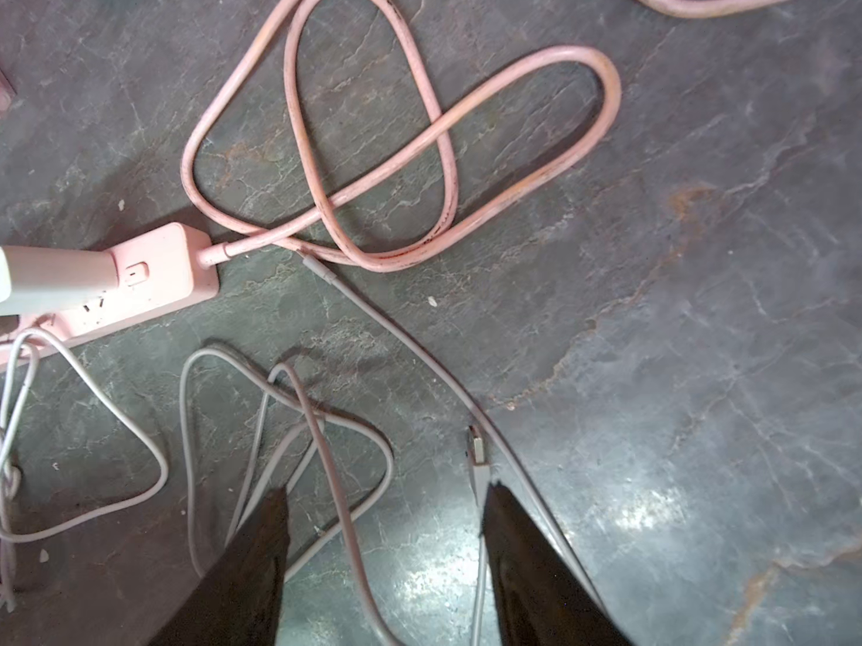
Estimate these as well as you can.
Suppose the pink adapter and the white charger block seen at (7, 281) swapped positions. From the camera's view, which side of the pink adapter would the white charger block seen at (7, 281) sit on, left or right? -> Right.
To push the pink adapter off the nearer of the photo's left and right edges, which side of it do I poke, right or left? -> Right.
